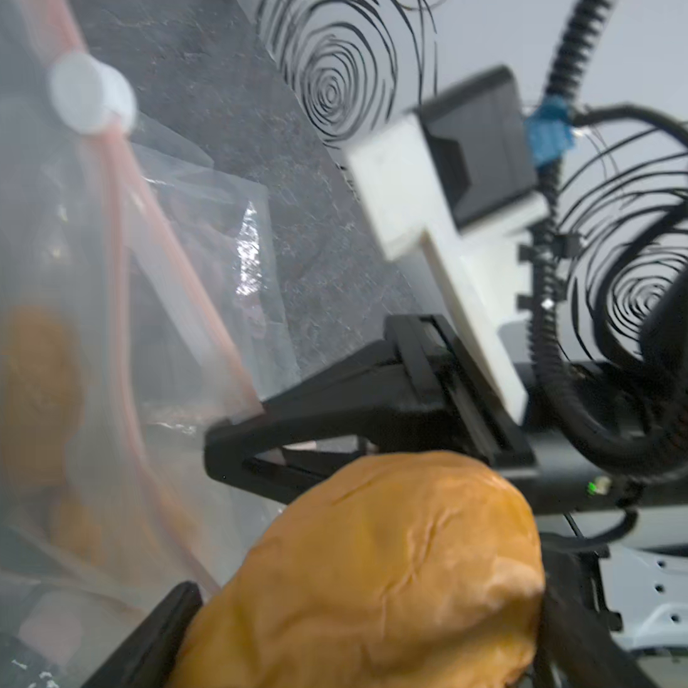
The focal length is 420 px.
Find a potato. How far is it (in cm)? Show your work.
Pixel: (359, 596)
Edges: (220, 593), (543, 593)
Span in the image = 543 - 220 = 323 px
Actual span ≈ 6.3 cm
Distance from the camera = focal length * actual span / span in the image = 420 * 6.3 / 323 = 8.2 cm
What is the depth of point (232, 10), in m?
0.537
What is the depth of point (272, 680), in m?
0.071
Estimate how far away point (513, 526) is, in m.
0.085
